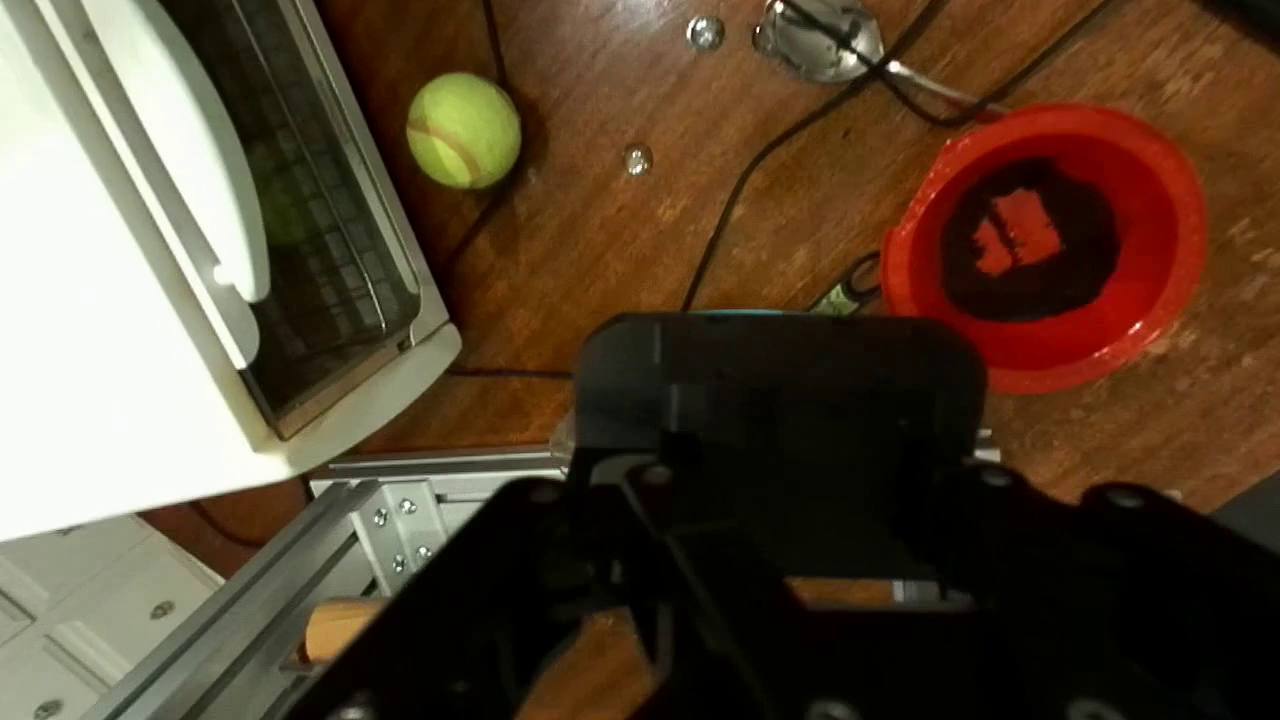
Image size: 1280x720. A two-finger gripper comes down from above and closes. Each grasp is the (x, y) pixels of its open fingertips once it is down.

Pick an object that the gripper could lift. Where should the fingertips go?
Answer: [[447, 52], [495, 200]]

